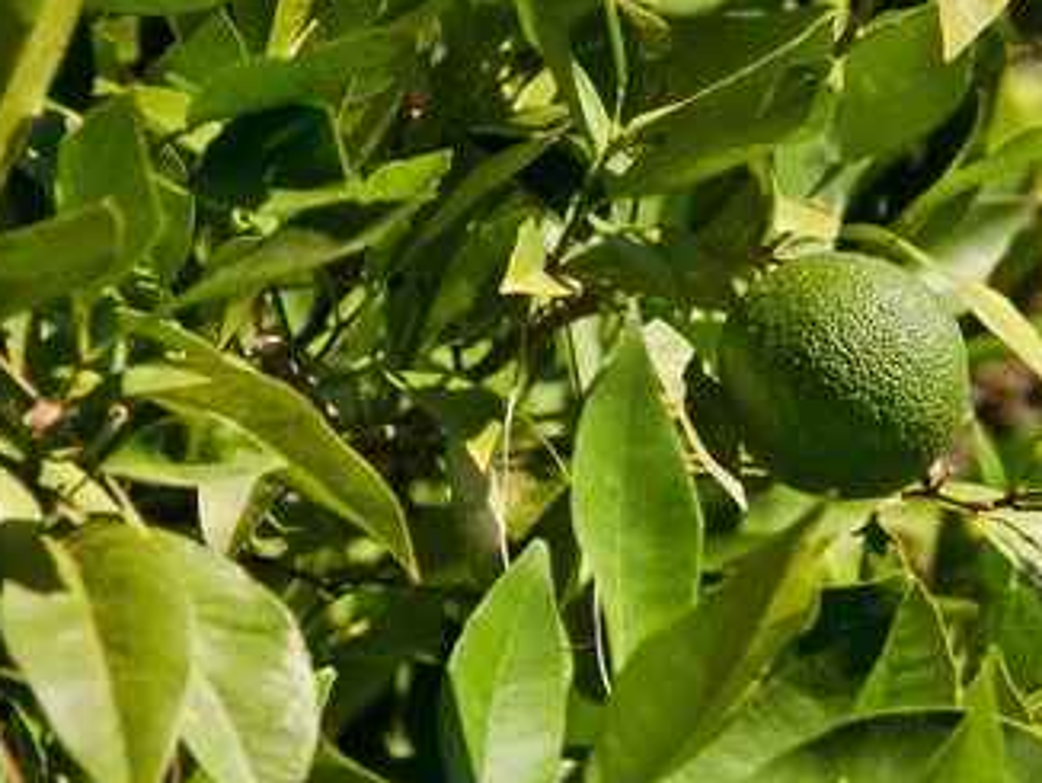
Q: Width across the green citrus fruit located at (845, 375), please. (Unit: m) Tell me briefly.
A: Maybe 0.06 m.
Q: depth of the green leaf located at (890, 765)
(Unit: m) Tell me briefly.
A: The camera is 0.74 m from the green leaf located at (890, 765).
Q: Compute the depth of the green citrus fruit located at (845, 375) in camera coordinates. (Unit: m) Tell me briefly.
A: Its depth is about 0.81 m.
